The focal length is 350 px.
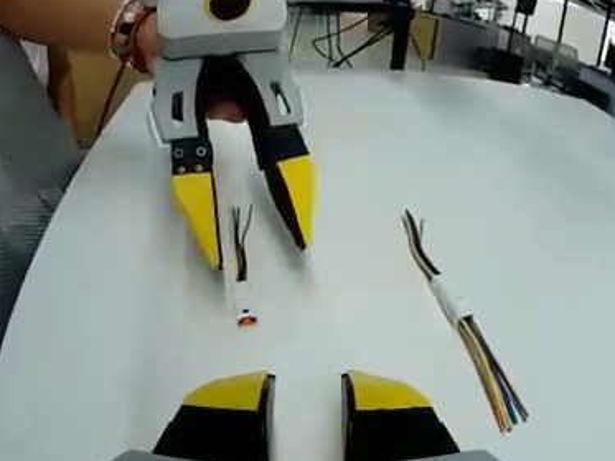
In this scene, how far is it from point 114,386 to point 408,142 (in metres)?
0.34

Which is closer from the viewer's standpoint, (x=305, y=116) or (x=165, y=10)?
(x=165, y=10)

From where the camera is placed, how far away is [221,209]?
24.5 cm

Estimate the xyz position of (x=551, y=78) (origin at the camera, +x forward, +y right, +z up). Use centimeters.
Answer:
(344.4, 324.1, 197.9)

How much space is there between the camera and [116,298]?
0.18 meters

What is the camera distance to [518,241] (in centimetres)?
23.2

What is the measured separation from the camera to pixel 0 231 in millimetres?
193

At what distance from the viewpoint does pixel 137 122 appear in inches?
14.65

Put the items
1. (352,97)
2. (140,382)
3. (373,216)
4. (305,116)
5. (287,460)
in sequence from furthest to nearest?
(352,97) → (305,116) → (373,216) → (140,382) → (287,460)

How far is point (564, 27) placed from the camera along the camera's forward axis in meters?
3.28

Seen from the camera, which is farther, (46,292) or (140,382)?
(46,292)

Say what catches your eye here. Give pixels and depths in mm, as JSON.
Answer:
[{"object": "longer multi-coloured lead", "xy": [462, 316], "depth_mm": 171}, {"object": "dark lead", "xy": [239, 254], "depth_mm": 210}]

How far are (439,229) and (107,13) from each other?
32.3 centimetres

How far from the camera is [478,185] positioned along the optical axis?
0.961 feet

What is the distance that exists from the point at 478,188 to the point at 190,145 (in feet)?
0.81

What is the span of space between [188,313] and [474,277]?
172 millimetres

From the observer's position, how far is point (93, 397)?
0.13 metres

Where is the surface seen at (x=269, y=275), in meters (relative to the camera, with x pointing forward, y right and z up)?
(0.199, -0.022, -0.026)
